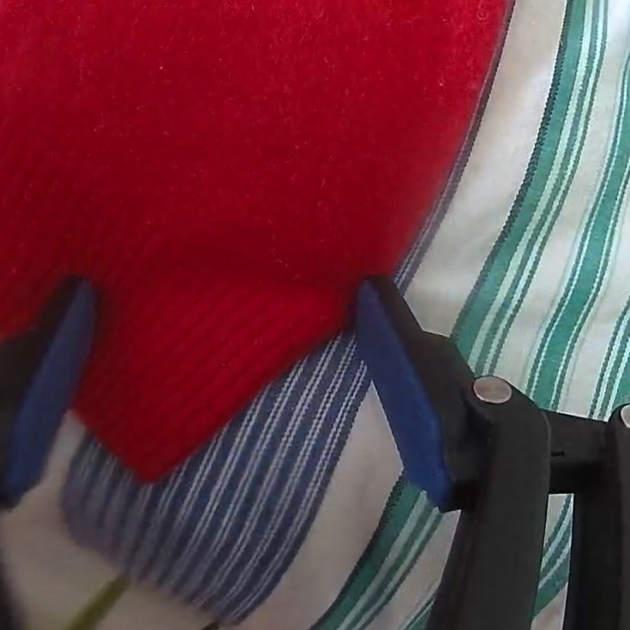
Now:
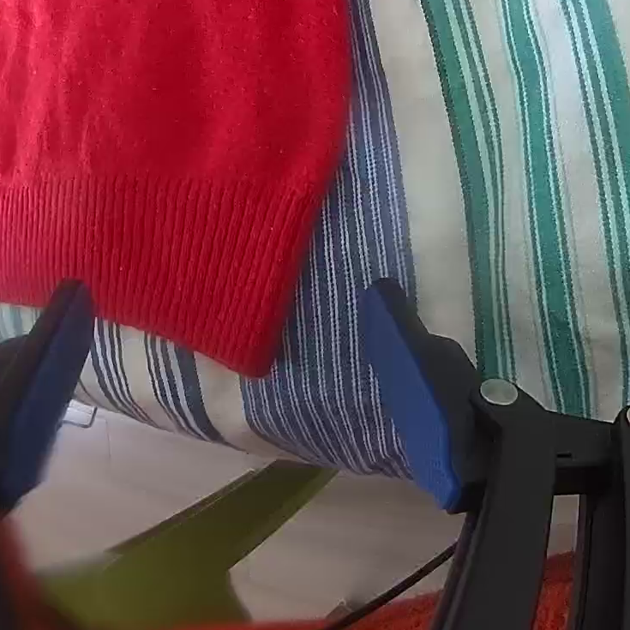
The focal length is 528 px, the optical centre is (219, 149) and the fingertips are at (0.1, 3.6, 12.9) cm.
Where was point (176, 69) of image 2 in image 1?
[204, 61]
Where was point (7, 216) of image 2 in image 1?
out of view
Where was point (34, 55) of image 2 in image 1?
out of view
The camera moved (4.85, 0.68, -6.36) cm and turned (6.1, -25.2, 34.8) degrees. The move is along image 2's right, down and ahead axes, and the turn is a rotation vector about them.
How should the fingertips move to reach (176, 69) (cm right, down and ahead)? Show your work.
Same point in image 1: (204, 61)
Lens distortion: small
Corrected for the turn = (204, 61) rotated by (-6.1, 25.2, -34.8) degrees = (397, 65)
Shift in x = 397 - 176 = 221 px
Pixels from centre = 397 - 219 = 178 px
Depth = (focal length * move right - pixels from centre * move ahead) / shift = (528 * 4.85 - 178 * (-6.36)) / 221 = (2560.8 - (-1132.08)) / 221 = 3692.88 / 221 = 16.7 cm
Right of the camera = (x - centre x) * depth / focal length = (176 - 219) * 16.7 / 528 = -1.4 cm
Down from the camera = (y - centre y) * depth / focal length = (69 - 149) * 16.7 / 528 = -2.5 cm
From the fingertips = (right, down, depth) - fingertips = (-1.4, -2.5, 16.7) - (0.1, 3.6, 12.9) = (-1.5, -6.1, 3.8) cm
Is that point where the fingertips would close? no
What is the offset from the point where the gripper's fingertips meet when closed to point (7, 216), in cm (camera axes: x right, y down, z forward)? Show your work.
Same point in image 1: out of view, so can't triangulate
Depth by eye: about 21.9 cm
Right of the camera: about -9.4 cm
Down from the camera: about 3.0 cm
From the fingertips = (right, down, depth) - fingertips = (-9.4, 3.0, 21.9) - (0.1, 3.6, 12.9) = (-9.5, -0.6, 9.0) cm
Is that point where the fingertips would close? no
